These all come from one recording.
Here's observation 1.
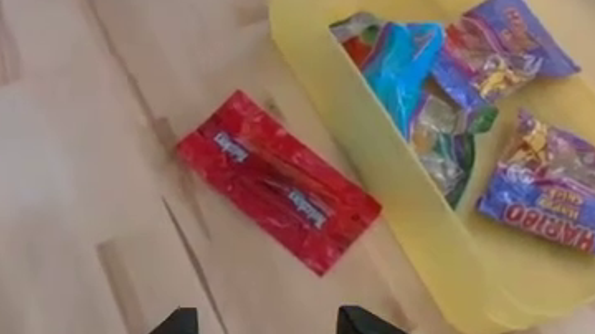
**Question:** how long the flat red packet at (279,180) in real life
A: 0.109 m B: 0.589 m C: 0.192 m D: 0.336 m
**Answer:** A: 0.109 m

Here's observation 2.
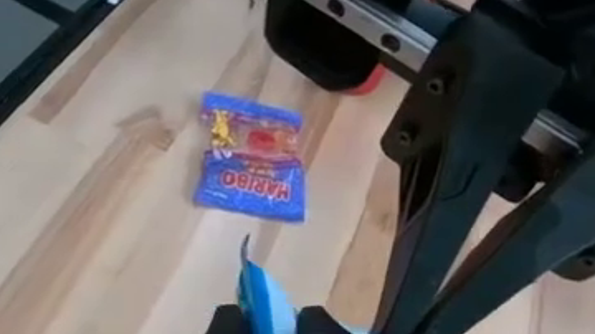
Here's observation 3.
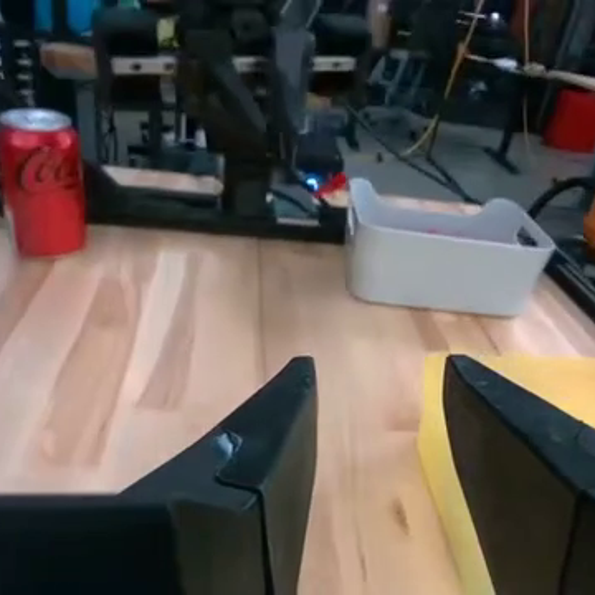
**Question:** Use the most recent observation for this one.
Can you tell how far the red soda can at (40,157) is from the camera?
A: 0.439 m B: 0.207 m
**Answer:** A: 0.439 m

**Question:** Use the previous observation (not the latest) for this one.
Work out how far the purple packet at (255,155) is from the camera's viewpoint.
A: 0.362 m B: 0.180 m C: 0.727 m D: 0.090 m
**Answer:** A: 0.362 m

